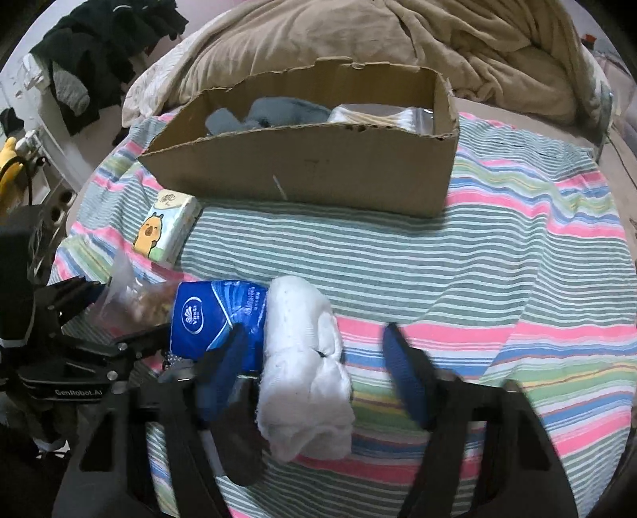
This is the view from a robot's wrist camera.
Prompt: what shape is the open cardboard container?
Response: it's a long rectangular box.

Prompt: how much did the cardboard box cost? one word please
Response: unknown

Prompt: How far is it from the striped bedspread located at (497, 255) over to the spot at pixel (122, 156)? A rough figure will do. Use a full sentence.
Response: Taking depth into account, the striped bedspread located at (497, 255) and the spot at pixel (122, 156) are 528 millimetres apart.

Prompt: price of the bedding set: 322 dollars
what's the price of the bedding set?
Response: the bedding set is priced at 322 dollars.

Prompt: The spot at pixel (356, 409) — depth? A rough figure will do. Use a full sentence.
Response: Relative to the camera, the spot at pixel (356, 409) sits at a depth of 110 millimetres.

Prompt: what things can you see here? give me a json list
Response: ["cardboard box", "striped sheet", "rolled white towel", "blue packet", "small packet with a yellow cartoon character", "clear plastic bag", "beige blanket", "dark clothes", "black robot grippers"]

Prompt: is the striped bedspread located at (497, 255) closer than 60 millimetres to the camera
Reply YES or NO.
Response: NO.

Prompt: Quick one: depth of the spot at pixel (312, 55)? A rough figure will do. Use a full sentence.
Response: The depth at the spot at pixel (312, 55) is 337 millimetres.

